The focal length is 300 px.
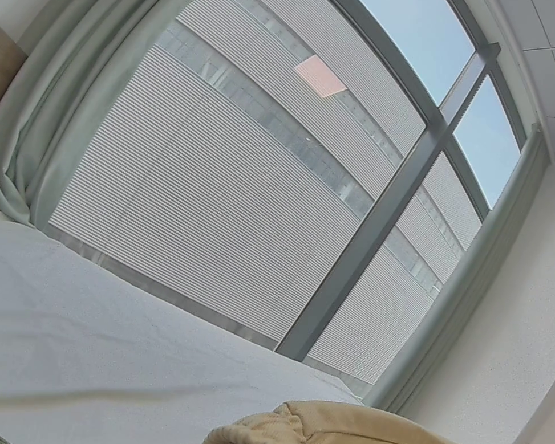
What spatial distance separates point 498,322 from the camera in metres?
1.71

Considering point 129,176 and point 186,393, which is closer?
point 186,393

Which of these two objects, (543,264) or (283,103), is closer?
(283,103)

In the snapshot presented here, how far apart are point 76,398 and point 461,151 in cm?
223.5

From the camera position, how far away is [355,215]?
161.5cm

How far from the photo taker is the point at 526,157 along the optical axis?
6.422 feet

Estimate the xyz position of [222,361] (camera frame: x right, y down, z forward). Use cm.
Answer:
(-18.3, 44.2, 87.6)

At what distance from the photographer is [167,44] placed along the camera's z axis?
42.69 inches

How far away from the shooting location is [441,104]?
5.828 feet

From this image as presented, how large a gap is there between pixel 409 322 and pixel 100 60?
2.09m

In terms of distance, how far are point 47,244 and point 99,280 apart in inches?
8.68

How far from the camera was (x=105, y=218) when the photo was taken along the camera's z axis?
3.567ft

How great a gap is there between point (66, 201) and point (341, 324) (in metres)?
1.44

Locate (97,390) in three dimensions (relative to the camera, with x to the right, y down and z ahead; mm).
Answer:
(-323, 276, 414)

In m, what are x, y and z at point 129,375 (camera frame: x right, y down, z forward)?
(-0.310, 0.298, 0.513)

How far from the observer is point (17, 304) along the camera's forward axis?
18.72 inches

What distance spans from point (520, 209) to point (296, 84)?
197.9 cm

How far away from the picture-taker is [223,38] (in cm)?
117.2

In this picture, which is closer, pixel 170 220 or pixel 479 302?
pixel 170 220

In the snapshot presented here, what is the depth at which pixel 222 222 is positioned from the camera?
4.270ft

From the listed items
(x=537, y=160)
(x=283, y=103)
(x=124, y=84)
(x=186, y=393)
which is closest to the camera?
(x=186, y=393)

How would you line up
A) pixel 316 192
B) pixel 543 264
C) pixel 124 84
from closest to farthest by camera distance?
pixel 124 84 < pixel 316 192 < pixel 543 264

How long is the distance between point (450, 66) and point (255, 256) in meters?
1.81
